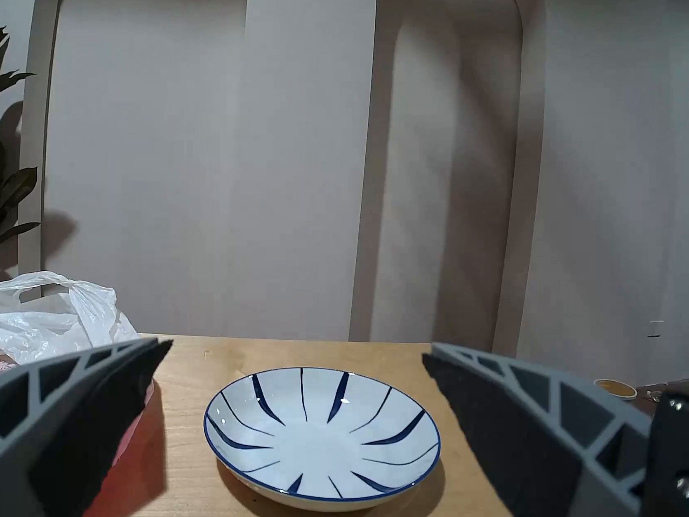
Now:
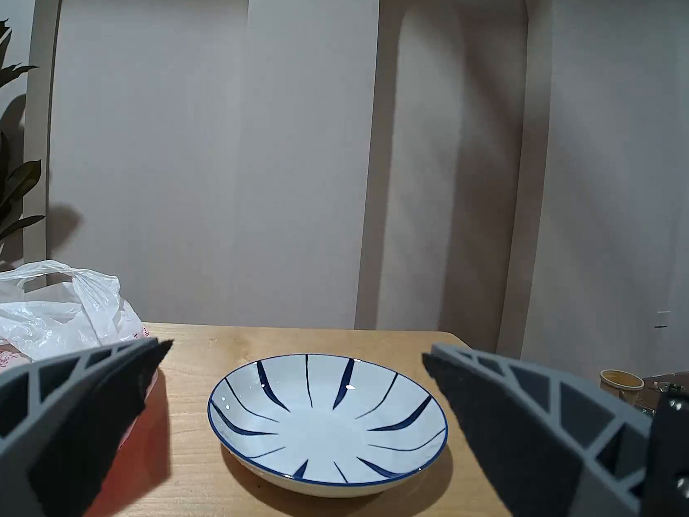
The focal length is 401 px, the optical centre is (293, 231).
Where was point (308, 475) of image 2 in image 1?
[303, 489]
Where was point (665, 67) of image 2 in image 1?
[659, 79]
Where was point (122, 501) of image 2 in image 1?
[119, 514]
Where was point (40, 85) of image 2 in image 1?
[37, 92]
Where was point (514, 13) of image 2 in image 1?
[509, 26]
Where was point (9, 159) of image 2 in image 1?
[5, 166]
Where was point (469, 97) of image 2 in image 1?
[463, 108]
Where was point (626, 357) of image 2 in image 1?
[619, 367]
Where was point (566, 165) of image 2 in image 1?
[559, 176]
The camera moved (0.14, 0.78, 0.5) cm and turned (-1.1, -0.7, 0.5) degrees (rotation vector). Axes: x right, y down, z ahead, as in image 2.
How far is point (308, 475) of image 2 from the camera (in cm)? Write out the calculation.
Same point in image 1: (303, 489)
Lens distortion: too large to triangulate
Estimated depth ≈ 29.6 cm
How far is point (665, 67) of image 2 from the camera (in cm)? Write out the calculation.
Same point in image 1: (659, 79)
Lens distortion: too large to triangulate
Estimated depth ≈ 167.6 cm
